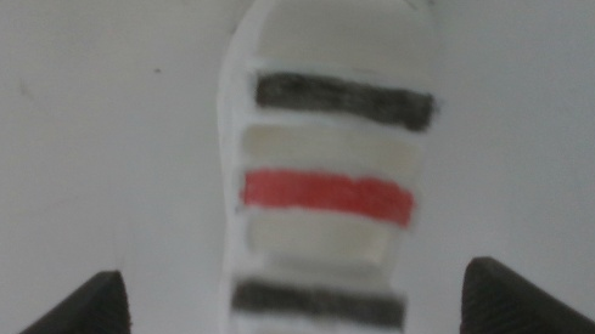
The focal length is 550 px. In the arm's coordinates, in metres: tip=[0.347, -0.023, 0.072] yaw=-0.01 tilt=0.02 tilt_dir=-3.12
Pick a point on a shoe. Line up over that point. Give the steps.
Shoe: at (326, 182)
Spot straight below the gripper: (304, 286)
Offset right in the picture ≈ 0.006 m
Offset up in the picture ≈ 0.023 m
Picture right, in the arm's axes = (cos(yaw), sin(yaw)) = (cos(-0.01), sin(-0.01)) = (1.000, -0.010)
Picture up, in the arm's axes = (-sin(yaw), cos(yaw)) = (0.010, 1.000)
Move = offset right · picture right + offset up · picture up = 0.006 · (1.000, -0.010) + 0.023 · (0.010, 1.000) = (0.006, 0.023) m
New position = tip + move = (0.347, -0.023) + (0.006, 0.023) = (0.353, 0.000) m
Distance to move = √(0.006² + 0.023²) = 0.024 m
Lined up before the move (within 0.02 m)? 0.024 ≥ 0.02, so no
